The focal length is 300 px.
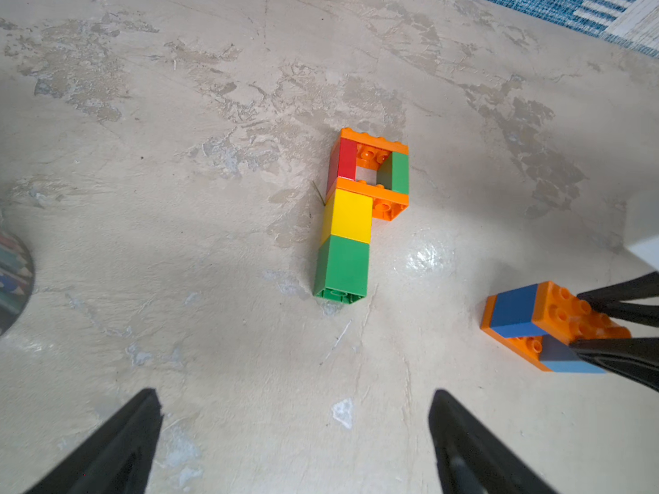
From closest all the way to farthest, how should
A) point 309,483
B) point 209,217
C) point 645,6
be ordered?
1. point 309,483
2. point 209,217
3. point 645,6

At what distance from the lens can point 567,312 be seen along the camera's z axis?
0.773 feet

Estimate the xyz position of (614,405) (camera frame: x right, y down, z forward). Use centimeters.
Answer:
(23.5, 12.3, 28.5)

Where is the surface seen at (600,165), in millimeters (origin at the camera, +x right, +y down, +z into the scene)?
(321, -93, 395)

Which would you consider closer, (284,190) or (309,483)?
(309,483)

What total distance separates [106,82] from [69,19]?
8.4cm

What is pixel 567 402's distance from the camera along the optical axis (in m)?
0.273

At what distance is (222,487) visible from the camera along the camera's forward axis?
0.183 metres

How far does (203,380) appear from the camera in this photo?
0.647 ft

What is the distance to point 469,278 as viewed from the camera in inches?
11.22

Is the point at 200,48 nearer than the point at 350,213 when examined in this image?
No

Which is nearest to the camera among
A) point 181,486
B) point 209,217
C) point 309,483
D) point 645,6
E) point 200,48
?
point 181,486

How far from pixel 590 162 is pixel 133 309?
1.658ft

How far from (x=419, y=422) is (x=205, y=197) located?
0.230 m

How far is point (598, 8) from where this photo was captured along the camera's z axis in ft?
1.671

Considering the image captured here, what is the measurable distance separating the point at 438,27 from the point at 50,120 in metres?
0.453

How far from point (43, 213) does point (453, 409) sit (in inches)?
10.81

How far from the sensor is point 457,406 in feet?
0.296

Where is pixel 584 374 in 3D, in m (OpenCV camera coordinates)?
(0.215, 0.101, 0.286)

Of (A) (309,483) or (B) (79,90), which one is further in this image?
(B) (79,90)

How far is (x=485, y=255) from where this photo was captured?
29.9cm

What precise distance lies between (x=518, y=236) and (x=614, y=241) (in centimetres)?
12.1

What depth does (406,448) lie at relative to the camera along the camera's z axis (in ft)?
0.731
